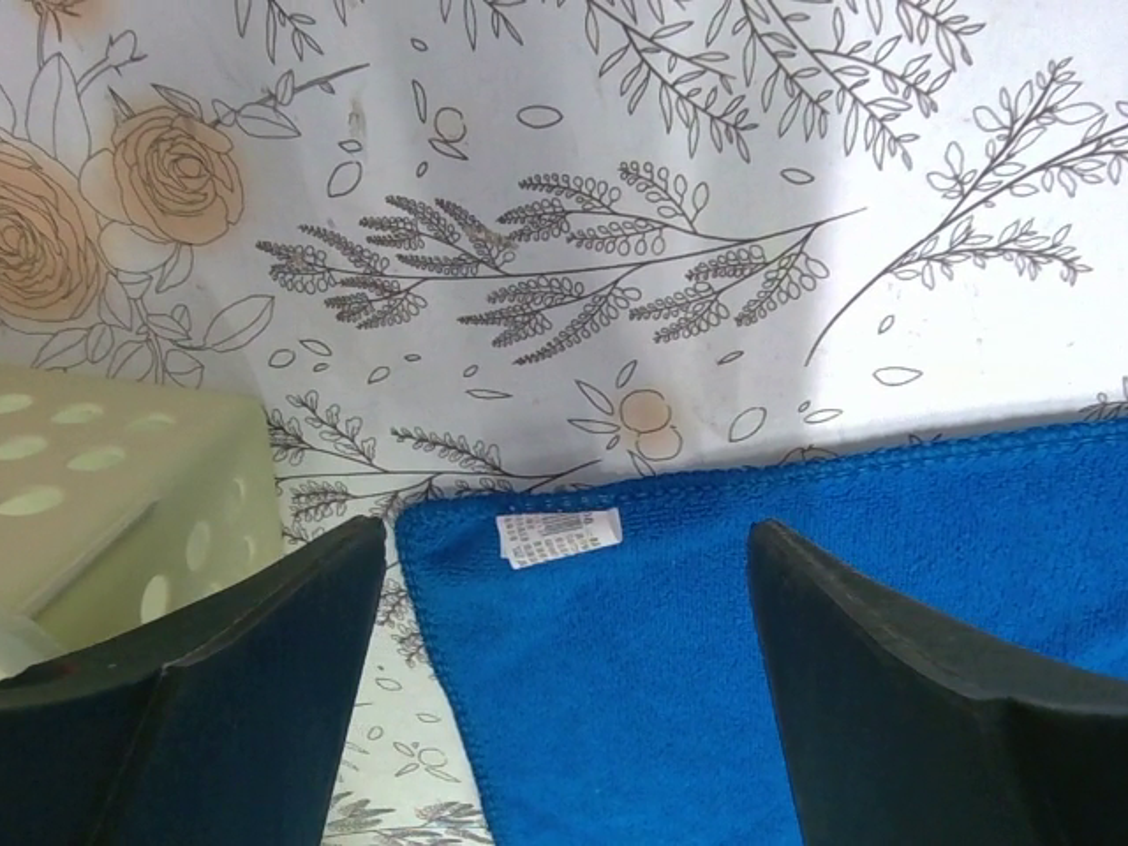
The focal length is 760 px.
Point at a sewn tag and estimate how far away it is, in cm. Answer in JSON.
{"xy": [540, 538], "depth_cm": 17.4}
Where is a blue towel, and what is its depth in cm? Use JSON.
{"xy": [1111, 538], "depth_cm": 16.0}
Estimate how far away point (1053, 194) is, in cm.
13.2
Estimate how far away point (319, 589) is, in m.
0.11
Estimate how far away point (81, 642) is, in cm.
10.6
